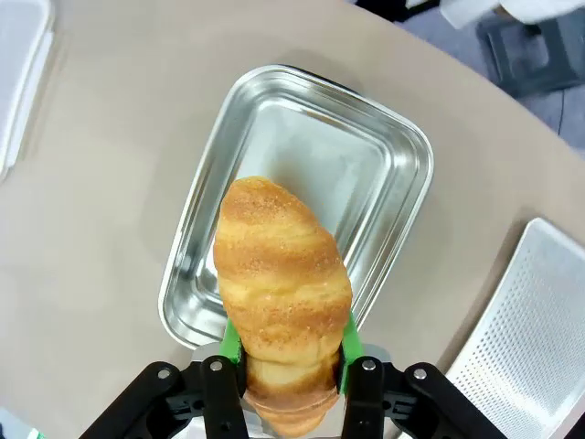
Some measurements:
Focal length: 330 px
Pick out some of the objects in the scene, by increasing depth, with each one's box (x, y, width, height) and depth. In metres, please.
1. silver metal tray: [159, 65, 274, 283]; 0.232 m
2. white perforated tray: [447, 219, 138, 220]; 0.288 m

